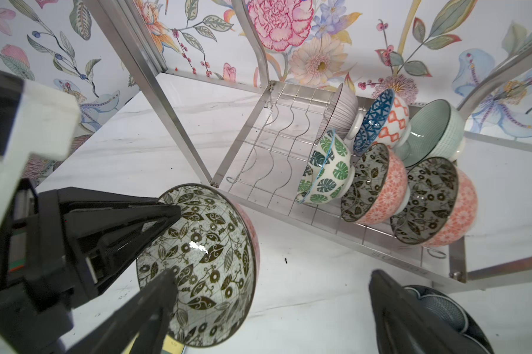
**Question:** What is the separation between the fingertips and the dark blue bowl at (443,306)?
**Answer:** approx 27.3 centimeters

